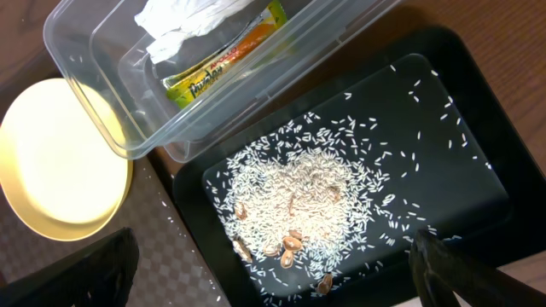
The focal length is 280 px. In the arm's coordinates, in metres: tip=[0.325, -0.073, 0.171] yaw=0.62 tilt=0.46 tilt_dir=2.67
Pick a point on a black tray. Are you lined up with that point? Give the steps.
Black tray: pixel (497, 224)
Spot straight below the gripper: (312, 184)
Offset right in the picture ≈ 0.158 m
Offset up in the picture ≈ -0.029 m
Picture right, in the arm's axes = (cos(yaw), sin(yaw)) = (cos(0.62), sin(0.62)) = (0.814, 0.581)
Picture up, in the arm's axes = (-sin(yaw), cos(yaw)) = (-0.581, 0.814)
Move = offset right × picture right + offset up × picture up = 0.158 × (0.814, 0.581) + (-0.029) × (-0.581, 0.814) = (0.145, 0.068) m
Goal = tip + move = (0.325, -0.073) + (0.145, 0.068) = (0.470, -0.005) m
Distance to move = √(0.145² + 0.068²) = 0.160 m
Lined up (within 0.02 m)? 0.160 ≥ 0.02, so no
